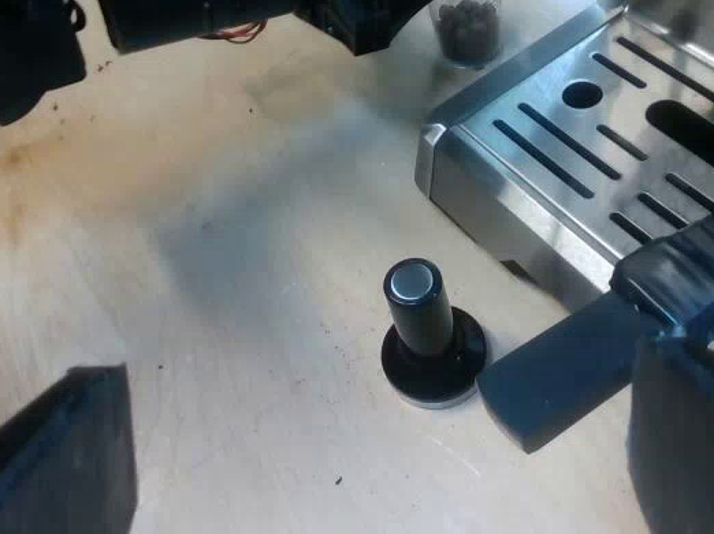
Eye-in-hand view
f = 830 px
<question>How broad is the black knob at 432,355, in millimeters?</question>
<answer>about 44 millimeters</answer>
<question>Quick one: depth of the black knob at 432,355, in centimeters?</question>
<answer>about 37.3 centimeters</answer>
